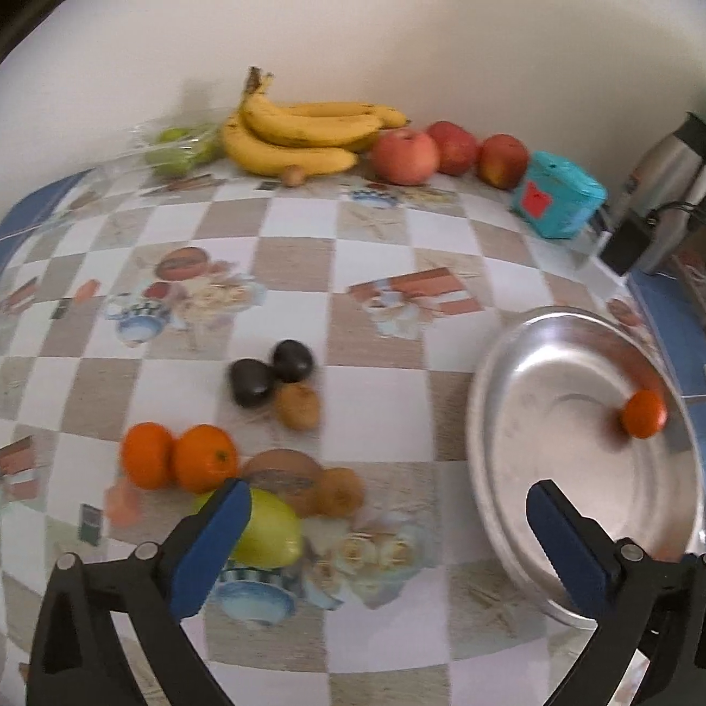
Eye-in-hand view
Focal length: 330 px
To place the green fruit at pixel 270,542 at the brown fruit at pixel 297,403, would a person move it down or up in the picture?

up

Is the measured width of the brown fruit at pixel 297,403 below 0.01m?

no

